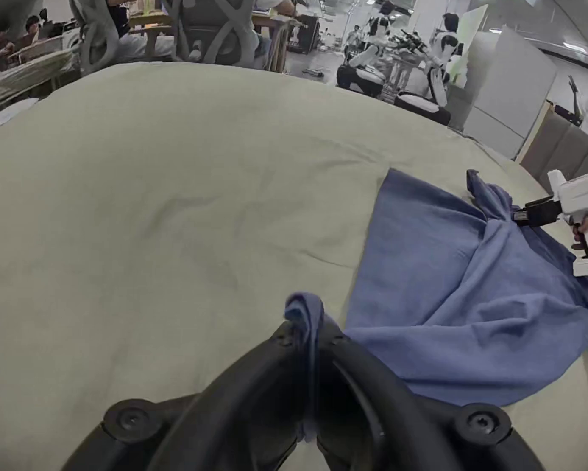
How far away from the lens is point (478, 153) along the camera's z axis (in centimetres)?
63.9

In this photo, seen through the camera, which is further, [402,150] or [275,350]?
[402,150]

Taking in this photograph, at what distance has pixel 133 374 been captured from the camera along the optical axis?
0.10m

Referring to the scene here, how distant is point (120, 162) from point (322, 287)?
266 mm

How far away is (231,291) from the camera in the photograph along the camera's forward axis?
15.9 centimetres

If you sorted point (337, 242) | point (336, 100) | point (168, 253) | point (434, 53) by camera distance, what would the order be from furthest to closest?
point (434, 53) > point (336, 100) > point (337, 242) > point (168, 253)

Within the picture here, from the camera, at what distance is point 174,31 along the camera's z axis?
0.75 m

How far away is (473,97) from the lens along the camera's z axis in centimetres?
215.5

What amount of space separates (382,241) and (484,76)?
3397 millimetres

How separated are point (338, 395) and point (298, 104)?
539 mm

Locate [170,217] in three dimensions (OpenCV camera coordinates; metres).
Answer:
(-0.108, -0.014, 0.193)

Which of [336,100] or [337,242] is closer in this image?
[337,242]

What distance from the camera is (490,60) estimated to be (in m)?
1.72

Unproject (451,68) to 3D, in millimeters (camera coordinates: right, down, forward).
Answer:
(1882, -1991, 2012)

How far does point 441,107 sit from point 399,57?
48.61 inches

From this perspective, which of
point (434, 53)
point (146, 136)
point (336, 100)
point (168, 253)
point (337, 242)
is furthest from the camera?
point (434, 53)

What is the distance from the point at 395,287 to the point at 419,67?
139.73 inches

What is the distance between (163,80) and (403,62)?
3.68 m

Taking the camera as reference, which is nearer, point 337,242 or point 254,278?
point 254,278

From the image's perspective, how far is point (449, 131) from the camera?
2.398ft

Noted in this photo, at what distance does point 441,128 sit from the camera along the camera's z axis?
73.1 cm

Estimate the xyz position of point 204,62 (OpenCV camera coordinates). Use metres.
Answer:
(-0.424, -0.781, 0.868)

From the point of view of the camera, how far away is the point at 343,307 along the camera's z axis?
167 mm
